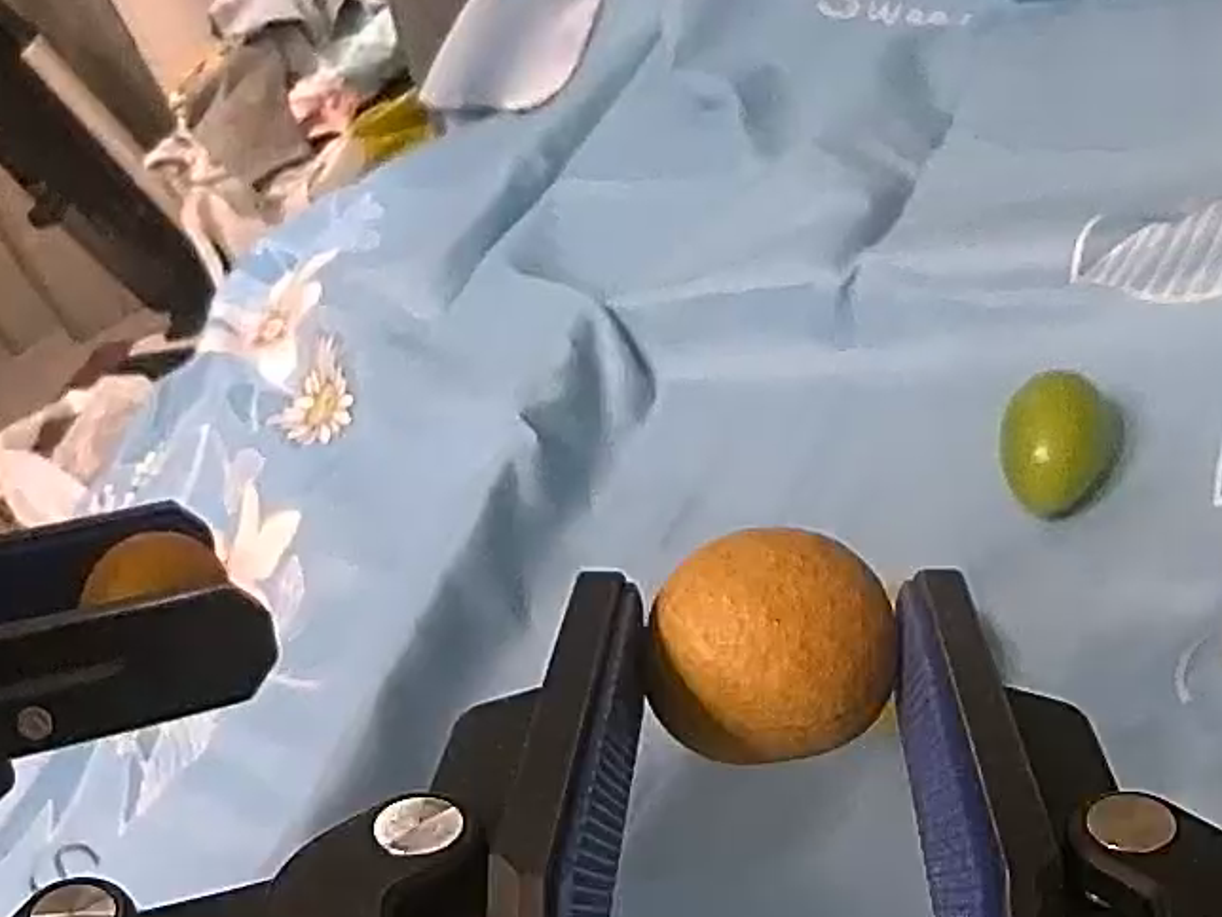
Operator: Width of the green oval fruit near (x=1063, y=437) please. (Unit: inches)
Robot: About 1.6 in across.
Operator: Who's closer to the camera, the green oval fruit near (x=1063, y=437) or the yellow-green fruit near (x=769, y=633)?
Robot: I'd say the yellow-green fruit.
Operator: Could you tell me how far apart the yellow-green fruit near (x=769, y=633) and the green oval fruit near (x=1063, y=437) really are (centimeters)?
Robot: Roughly 23.7 cm in a straight line.
